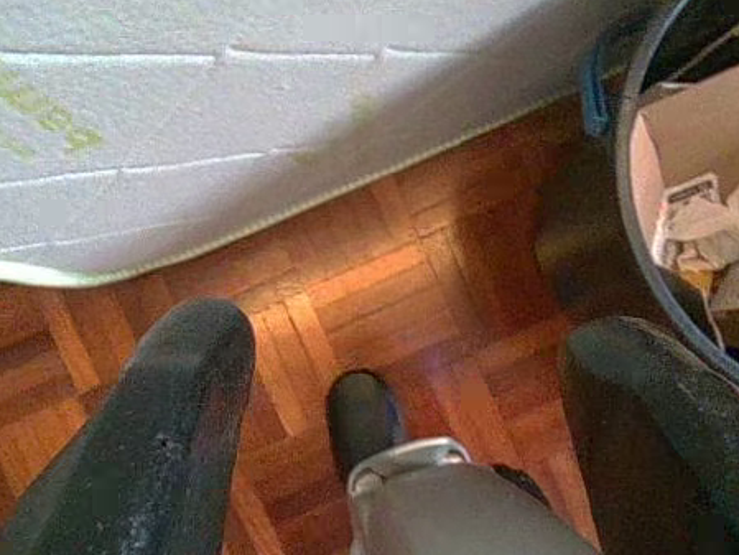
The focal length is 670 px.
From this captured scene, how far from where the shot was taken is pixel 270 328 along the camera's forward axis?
631 millimetres

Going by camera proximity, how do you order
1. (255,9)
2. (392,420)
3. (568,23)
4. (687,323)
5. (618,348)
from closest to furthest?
1. (618,348)
2. (255,9)
3. (687,323)
4. (568,23)
5. (392,420)

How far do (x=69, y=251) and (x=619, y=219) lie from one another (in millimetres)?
354

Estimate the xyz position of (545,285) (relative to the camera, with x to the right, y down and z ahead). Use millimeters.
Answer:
(170, 9, 637)

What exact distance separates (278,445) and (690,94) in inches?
17.67

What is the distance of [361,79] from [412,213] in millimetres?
287

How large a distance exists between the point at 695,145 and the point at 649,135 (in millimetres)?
43

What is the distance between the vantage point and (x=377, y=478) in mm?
388

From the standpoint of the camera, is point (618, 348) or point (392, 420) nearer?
point (618, 348)

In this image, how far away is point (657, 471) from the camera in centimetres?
7.2

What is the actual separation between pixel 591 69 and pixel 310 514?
456mm

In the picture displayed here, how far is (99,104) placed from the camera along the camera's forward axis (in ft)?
0.872

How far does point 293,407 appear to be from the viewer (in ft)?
2.060

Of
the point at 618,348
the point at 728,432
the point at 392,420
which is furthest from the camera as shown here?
the point at 392,420

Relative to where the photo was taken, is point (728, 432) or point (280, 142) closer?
point (728, 432)

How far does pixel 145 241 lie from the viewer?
519 millimetres

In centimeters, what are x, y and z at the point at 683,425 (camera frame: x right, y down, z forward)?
(3.4, 1.6, 7.0)

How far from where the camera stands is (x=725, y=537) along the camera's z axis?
6.1cm

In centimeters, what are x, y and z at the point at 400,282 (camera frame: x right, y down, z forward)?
(3.0, 0.6, 63.8)

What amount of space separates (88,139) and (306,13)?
0.364 feet

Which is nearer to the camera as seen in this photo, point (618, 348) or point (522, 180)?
point (618, 348)

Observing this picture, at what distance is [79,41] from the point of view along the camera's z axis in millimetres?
222

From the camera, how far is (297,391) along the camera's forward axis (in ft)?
2.062
